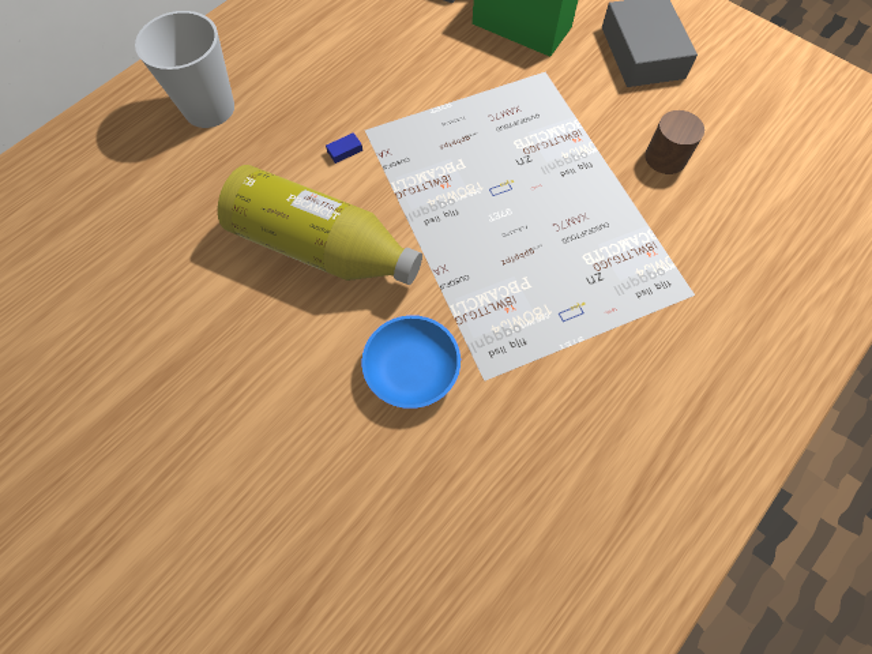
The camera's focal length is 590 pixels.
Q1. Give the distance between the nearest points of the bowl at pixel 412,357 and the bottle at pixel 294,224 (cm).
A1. 3

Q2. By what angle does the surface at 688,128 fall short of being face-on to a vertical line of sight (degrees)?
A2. 0

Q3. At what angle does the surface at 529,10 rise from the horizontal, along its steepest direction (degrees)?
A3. 90

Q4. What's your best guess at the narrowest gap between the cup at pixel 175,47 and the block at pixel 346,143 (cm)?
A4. 11

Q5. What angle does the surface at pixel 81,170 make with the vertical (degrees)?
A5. 90

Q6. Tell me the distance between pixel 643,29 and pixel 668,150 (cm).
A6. 16

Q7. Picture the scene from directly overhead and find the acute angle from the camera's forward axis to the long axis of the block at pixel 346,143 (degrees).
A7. 59

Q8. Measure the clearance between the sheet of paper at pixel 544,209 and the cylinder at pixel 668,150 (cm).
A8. 4

